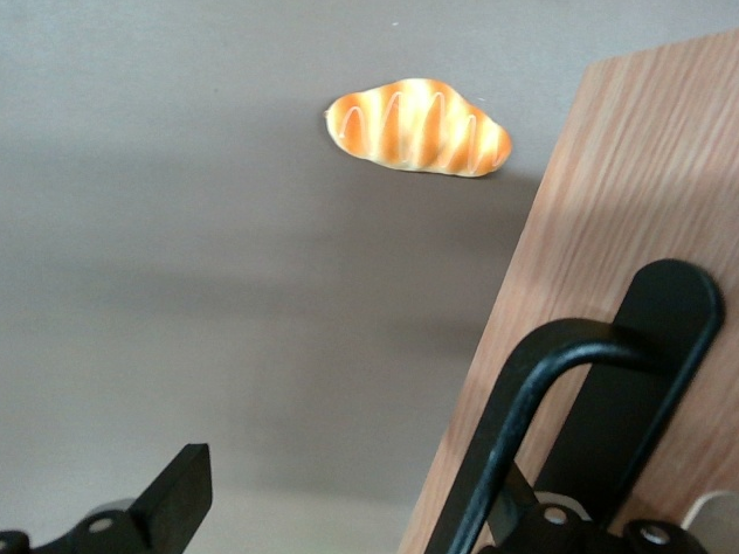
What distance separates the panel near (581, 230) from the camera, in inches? 6
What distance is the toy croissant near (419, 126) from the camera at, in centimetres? 31
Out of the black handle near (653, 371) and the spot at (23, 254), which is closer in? black handle near (653, 371)
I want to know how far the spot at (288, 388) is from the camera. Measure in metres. 0.41
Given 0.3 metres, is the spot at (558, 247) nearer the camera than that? yes
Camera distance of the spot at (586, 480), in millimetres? 127
